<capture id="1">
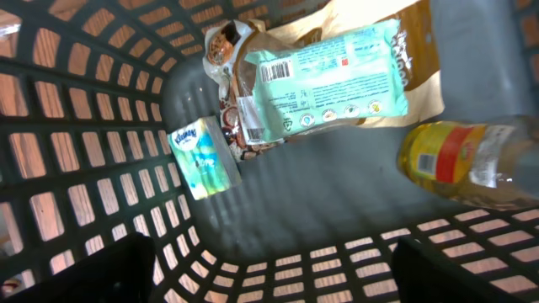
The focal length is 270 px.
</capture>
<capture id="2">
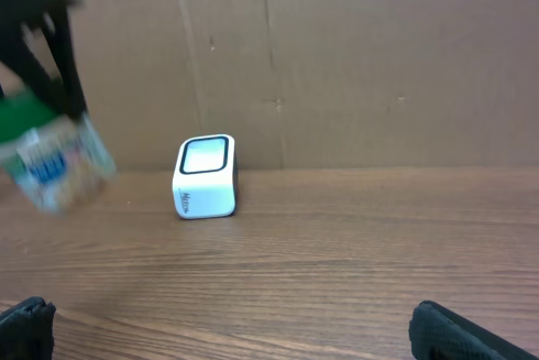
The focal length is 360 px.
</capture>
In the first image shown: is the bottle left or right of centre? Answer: right
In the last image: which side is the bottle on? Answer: left
